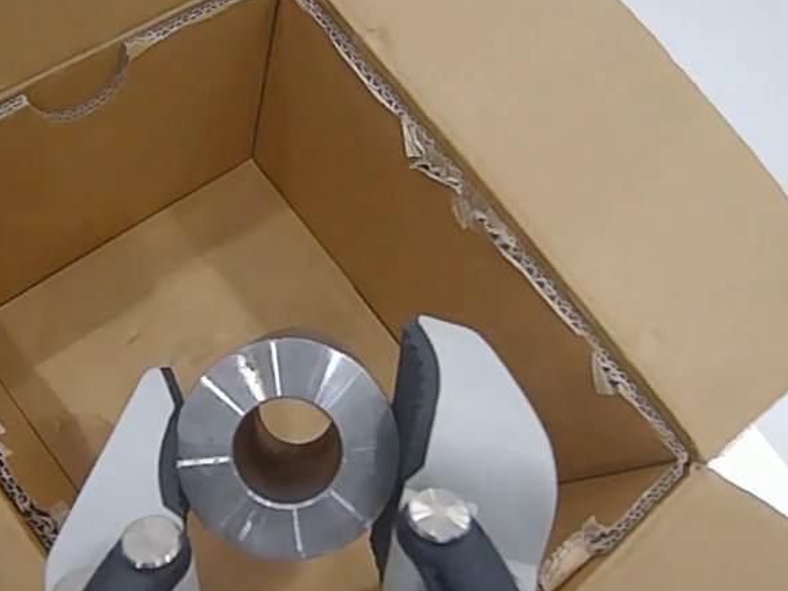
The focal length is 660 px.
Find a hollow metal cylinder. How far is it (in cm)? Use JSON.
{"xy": [208, 445], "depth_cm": 11.3}
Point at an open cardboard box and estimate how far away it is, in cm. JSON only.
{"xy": [115, 169], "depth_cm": 36.0}
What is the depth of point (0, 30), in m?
0.255
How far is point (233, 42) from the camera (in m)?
0.337
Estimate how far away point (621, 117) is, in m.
0.308
